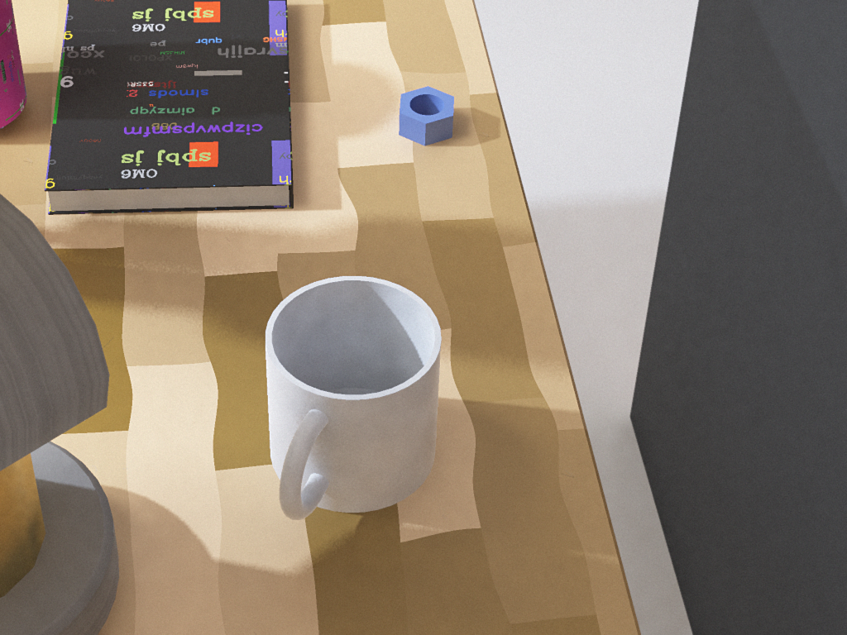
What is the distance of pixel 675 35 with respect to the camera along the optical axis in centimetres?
254.3

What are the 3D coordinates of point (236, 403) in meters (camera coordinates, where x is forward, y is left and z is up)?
(0.889, 0.095, -0.044)

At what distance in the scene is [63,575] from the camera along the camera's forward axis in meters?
0.77

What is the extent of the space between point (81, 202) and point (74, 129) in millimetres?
54

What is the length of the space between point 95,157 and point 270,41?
149 mm

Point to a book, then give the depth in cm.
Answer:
[172,107], 103.3 cm

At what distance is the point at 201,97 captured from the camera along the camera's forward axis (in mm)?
1041

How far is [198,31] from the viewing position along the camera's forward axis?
1089mm

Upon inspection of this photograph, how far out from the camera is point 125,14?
110.0 centimetres

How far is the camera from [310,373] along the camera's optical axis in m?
0.88

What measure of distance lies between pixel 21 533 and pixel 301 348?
0.18 m

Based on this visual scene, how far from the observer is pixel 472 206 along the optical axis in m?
1.00

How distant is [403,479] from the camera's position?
0.84 meters

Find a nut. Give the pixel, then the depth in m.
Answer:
(426, 116), 1.037 m

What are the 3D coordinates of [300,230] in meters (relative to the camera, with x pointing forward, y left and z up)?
(0.986, 0.069, 0.049)

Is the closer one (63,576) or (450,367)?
(63,576)

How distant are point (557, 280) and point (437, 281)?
121.2 cm

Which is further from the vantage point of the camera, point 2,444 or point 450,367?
point 450,367

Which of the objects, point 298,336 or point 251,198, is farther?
point 251,198
